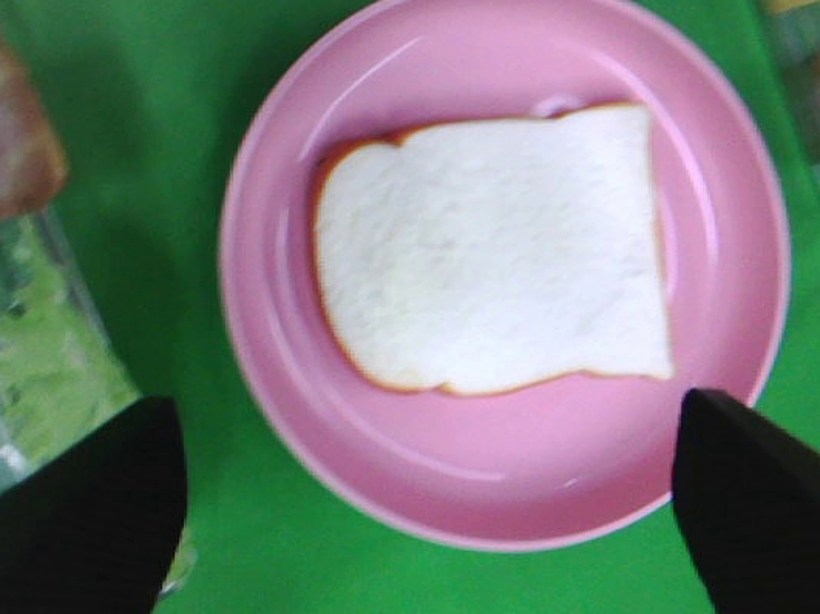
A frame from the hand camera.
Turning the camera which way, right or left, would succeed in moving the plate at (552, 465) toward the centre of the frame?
Right.

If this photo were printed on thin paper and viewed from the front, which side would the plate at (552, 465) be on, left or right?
Right.

